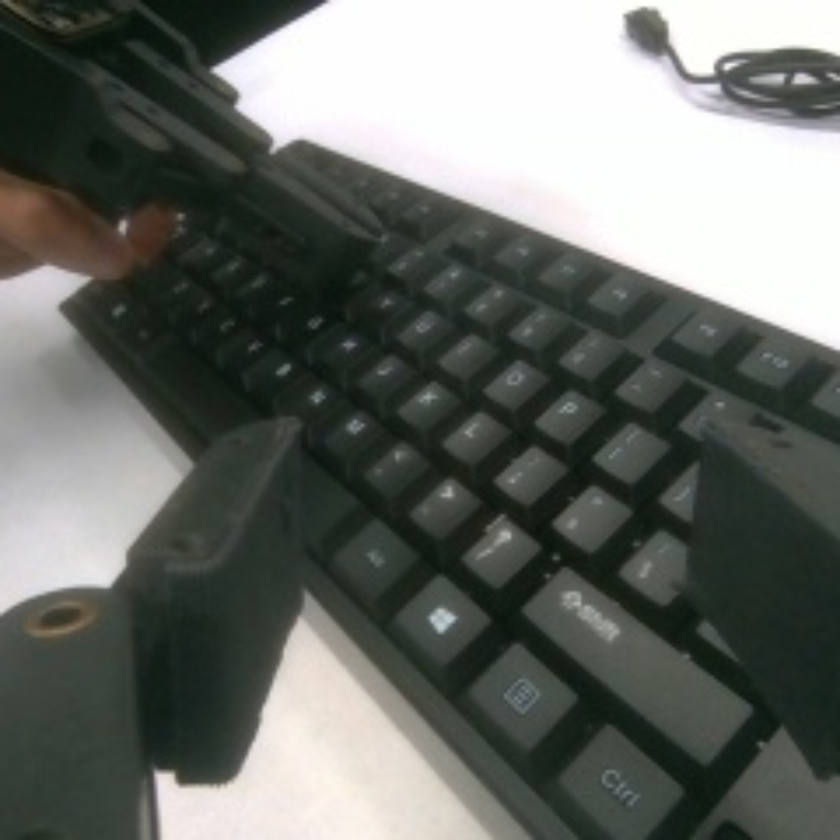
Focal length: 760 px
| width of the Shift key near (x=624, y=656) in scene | 14 mm |
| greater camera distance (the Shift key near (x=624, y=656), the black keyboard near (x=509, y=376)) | the black keyboard |
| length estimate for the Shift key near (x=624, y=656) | 43 mm |
